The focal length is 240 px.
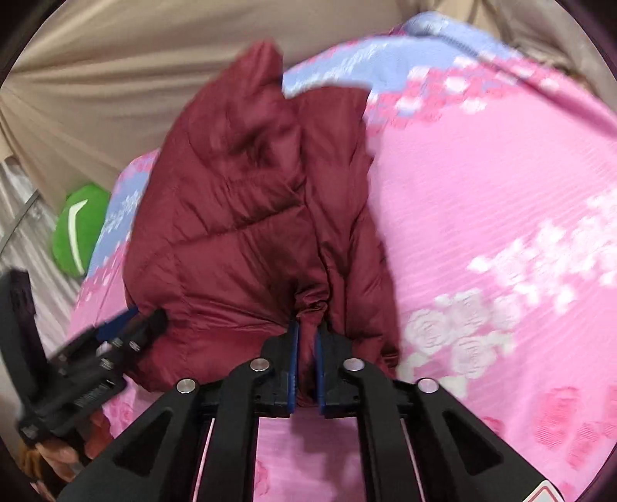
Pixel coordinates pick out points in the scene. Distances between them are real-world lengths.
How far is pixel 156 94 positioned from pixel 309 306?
679 mm

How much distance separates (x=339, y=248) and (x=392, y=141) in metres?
0.189

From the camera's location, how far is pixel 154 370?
134 millimetres

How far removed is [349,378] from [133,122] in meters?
0.785

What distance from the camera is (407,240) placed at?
18.0cm

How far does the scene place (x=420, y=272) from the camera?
16.4 cm

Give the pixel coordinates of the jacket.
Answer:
[239, 216]

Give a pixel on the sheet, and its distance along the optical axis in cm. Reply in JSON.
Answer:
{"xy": [501, 193], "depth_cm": 15.4}

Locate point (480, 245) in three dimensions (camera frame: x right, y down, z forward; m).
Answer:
(0.132, -0.010, 0.148)

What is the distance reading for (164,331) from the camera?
0.477ft

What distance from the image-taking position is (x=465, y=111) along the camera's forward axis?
0.216 meters

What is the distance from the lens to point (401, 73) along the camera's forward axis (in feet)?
0.972

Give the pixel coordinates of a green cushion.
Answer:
(79, 228)

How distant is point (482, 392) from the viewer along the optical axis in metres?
0.100

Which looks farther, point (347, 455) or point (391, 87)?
point (391, 87)

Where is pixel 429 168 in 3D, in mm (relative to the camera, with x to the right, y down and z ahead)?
(119, -90, 203)

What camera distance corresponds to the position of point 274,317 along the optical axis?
144 millimetres

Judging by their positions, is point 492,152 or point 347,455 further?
point 492,152

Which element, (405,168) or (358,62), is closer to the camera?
(405,168)

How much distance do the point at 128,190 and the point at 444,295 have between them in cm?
85.4
